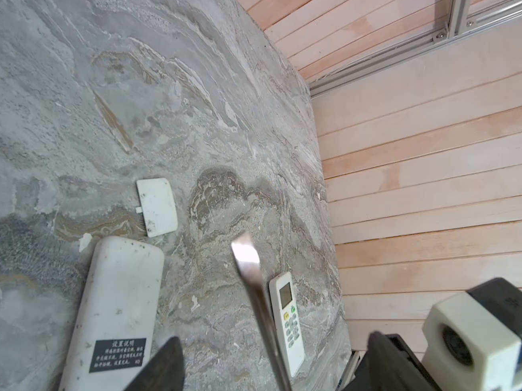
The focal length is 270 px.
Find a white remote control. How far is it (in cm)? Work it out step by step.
Location: (281, 285)
Edges: (278, 276), (297, 371)
Span in pixels = √((297 - 278)² + (371 - 276)²) = 97 px
Physical span ≈ 13.6 cm
Depth = focal length × physical span / span in pixels = 270 × 13.6 / 97 = 37.9 cm
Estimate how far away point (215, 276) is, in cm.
30.3
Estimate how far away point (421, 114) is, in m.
0.705
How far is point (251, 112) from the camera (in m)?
0.443
